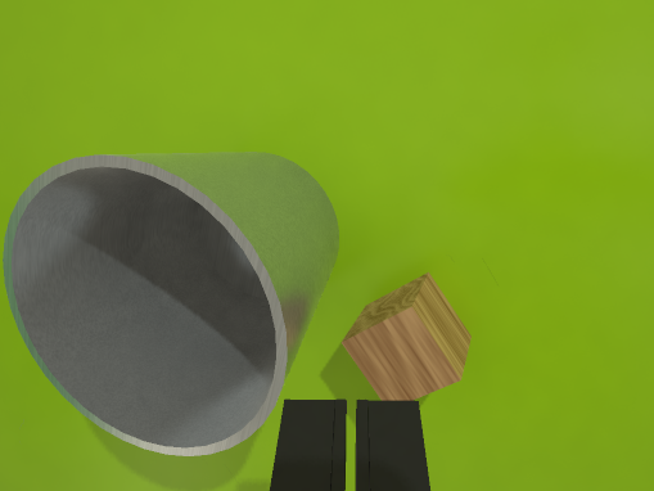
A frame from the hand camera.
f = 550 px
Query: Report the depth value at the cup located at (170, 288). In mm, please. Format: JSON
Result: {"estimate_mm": 215}
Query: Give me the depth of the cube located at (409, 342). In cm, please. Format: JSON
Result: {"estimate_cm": 18.4}
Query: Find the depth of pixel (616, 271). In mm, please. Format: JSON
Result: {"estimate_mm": 181}
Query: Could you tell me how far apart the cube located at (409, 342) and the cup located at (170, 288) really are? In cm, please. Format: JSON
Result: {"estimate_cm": 9.4}
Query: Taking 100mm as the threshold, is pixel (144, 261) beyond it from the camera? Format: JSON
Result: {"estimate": true}
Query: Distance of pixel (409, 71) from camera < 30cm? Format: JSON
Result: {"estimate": true}
